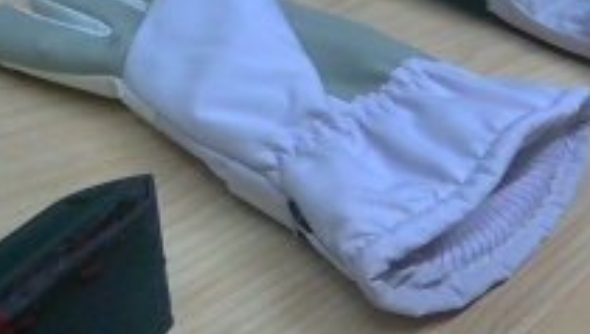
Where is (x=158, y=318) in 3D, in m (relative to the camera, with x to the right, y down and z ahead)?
(-0.019, 0.022, 0.093)

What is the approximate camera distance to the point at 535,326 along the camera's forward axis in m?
0.157

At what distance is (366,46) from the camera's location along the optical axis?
231 mm

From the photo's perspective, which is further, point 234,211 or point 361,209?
point 234,211

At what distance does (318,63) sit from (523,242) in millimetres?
102

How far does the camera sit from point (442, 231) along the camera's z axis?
0.497 ft

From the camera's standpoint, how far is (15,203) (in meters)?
0.206

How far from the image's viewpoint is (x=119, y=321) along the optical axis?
8.3cm

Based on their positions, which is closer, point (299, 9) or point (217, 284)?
point (217, 284)

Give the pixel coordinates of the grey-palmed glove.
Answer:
(276,110)

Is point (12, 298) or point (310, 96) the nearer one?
point (12, 298)

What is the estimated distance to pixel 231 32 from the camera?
0.210 m

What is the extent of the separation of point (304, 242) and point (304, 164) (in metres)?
0.029

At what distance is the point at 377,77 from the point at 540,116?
0.064 meters

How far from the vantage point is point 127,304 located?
85 mm

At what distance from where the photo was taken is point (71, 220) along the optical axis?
0.081 metres

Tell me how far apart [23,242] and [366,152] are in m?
0.113

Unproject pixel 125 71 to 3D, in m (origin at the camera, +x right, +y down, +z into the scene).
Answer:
(-0.057, -0.033, 0.225)
